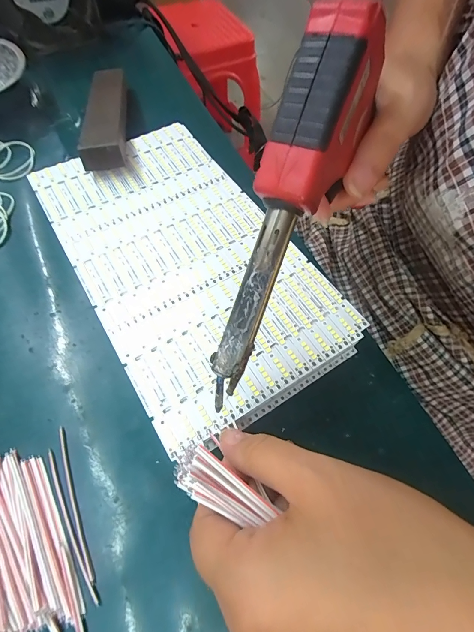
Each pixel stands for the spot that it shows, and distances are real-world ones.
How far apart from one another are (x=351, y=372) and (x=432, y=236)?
10.7cm

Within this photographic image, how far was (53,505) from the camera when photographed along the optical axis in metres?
0.194

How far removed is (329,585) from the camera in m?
0.103

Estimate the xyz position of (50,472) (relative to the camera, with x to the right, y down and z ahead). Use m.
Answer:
(-0.114, 0.096, 0.204)

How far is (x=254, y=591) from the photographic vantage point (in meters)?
0.106

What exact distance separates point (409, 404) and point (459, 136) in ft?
0.555

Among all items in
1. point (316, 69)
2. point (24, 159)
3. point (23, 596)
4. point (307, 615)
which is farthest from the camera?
point (24, 159)

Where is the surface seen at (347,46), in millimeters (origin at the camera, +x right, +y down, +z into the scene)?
(43, -105, 129)

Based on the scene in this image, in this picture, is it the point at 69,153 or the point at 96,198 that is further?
the point at 69,153

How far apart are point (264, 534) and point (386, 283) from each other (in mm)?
232

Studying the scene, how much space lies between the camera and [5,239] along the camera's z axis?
0.934ft

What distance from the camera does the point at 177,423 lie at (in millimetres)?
190

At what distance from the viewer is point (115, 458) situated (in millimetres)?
210

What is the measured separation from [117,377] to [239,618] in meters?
0.164

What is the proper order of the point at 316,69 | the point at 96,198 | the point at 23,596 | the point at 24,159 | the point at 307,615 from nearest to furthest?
the point at 307,615, the point at 316,69, the point at 23,596, the point at 96,198, the point at 24,159

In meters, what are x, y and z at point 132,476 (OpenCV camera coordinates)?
(-0.065, 0.099, 0.206)

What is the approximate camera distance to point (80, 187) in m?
0.271

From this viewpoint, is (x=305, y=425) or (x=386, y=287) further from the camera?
(x=386, y=287)

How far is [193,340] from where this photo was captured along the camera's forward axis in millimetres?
214

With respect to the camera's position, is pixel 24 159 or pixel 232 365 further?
pixel 24 159

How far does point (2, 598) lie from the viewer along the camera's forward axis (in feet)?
0.558

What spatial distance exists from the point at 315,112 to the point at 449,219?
0.367 feet

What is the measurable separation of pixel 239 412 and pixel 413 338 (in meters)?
0.178
